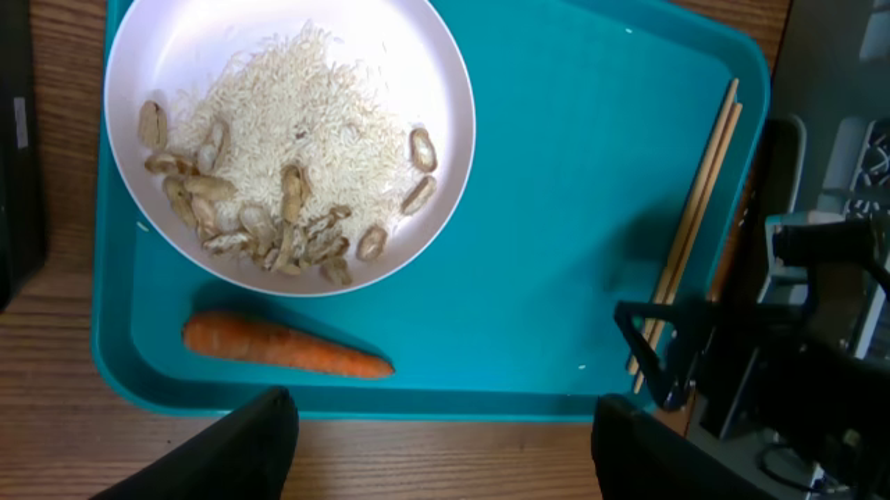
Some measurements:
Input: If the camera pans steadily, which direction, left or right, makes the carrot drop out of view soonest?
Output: Right
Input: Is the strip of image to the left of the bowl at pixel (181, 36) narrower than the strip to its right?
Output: Yes
